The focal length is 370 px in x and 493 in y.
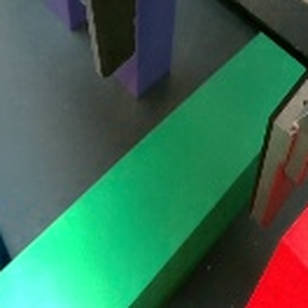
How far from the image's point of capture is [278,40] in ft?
0.825

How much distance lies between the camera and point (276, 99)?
0.174 m

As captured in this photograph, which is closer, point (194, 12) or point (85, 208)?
point (85, 208)

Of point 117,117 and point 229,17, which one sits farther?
point 229,17

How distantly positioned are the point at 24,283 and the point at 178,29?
0.175 meters

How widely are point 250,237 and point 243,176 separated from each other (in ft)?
0.112

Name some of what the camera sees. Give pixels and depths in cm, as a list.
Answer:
- purple block (143, 5): 18.6 cm

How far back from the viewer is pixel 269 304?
74mm

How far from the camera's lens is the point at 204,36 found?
25.2 centimetres

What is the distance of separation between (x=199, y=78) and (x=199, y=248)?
0.331 ft

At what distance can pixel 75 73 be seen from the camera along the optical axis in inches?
8.94

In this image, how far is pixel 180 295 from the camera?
161 mm

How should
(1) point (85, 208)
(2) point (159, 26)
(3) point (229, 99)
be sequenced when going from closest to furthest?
(1) point (85, 208) < (3) point (229, 99) < (2) point (159, 26)

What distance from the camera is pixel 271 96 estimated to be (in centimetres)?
17.5

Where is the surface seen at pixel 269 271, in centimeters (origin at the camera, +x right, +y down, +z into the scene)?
(2.3, 1.7, 7.0)

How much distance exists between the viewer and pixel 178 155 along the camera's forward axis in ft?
0.504

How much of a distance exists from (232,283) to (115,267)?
0.213ft

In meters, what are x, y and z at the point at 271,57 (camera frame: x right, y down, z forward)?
(0.061, -0.037, 0.189)
